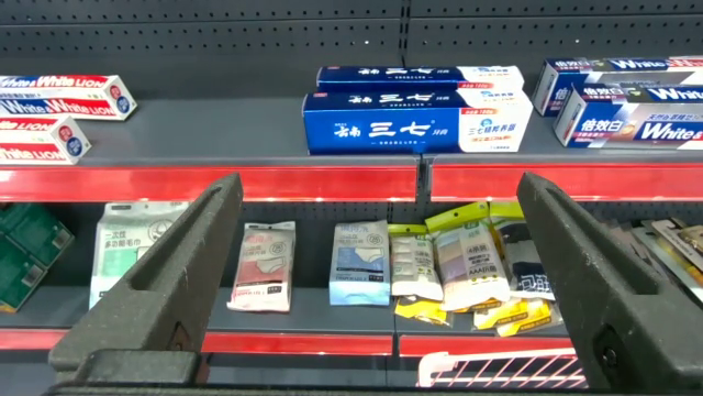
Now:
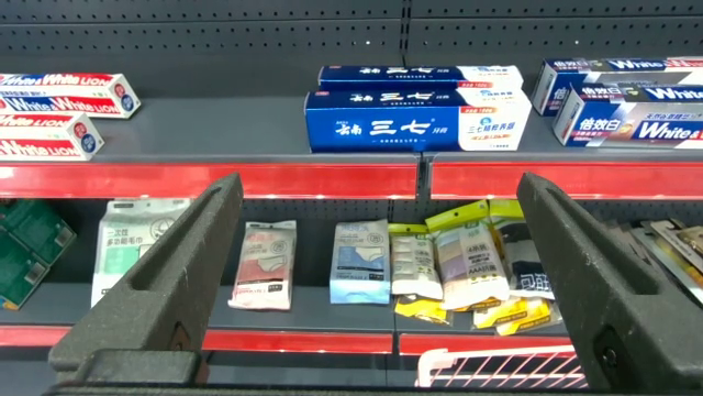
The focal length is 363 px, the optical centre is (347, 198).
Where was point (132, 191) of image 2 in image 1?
[129, 195]
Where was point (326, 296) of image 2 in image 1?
[326, 298]
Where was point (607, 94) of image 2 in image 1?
[609, 94]
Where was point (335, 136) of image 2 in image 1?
[334, 139]
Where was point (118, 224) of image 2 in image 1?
[115, 227]
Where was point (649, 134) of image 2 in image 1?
[652, 135]
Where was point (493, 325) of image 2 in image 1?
[494, 326]
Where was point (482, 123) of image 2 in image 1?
[483, 125]
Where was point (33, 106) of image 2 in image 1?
[28, 108]
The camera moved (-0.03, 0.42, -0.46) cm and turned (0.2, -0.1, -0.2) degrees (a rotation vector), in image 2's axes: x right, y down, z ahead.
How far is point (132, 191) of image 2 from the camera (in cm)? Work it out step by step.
Same point in image 1: (129, 195)
Lens distortion: small
Without the rotation = (129, 195) rotated by (-0.2, 0.1, 0.2) degrees = (130, 196)
Parallax in y = 196 − 191 = 5 px, too small to triangulate
Depth ≈ 41.5 cm
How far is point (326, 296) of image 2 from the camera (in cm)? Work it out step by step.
Same point in image 1: (326, 298)
Lens distortion: small
Without the rotation = (326, 298) rotated by (-0.2, 0.1, 0.2) degrees = (326, 299)
Parallax in y = 299 − 296 = 3 px, too small to triangulate
Depth ≈ 75.1 cm
